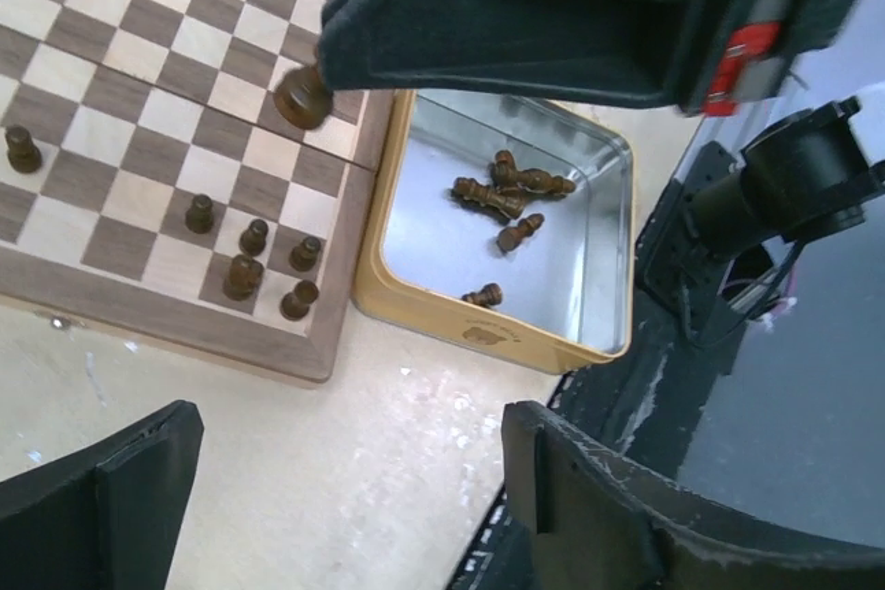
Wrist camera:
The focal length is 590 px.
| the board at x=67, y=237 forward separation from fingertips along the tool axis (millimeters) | 153 |
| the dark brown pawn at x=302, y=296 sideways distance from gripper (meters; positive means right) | -0.039 |
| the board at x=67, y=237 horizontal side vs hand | left |
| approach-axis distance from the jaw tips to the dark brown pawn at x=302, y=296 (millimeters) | 138 |
